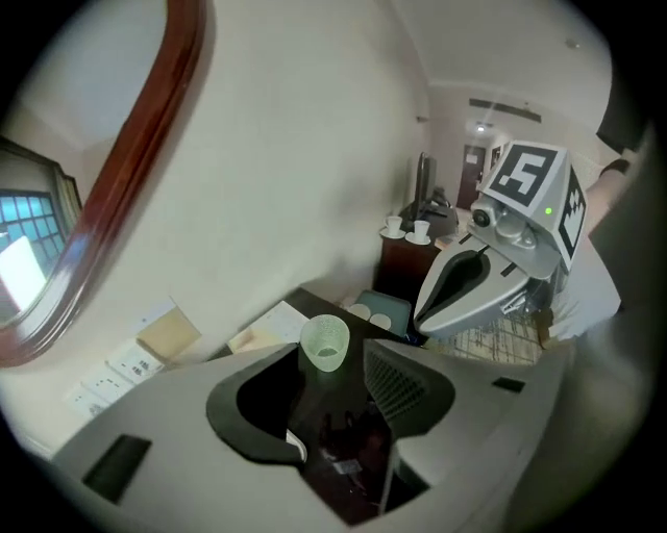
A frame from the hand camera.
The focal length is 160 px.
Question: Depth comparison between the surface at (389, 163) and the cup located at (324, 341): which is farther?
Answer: Probably the surface at (389, 163).

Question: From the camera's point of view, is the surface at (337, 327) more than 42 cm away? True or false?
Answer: false

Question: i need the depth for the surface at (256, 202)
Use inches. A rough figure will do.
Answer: I'd say 12 in.

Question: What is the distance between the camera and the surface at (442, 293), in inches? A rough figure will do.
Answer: About 5 in from the camera.

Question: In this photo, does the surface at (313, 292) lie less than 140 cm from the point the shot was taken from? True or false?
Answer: true

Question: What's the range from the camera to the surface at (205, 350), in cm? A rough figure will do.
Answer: Close to 28 cm.

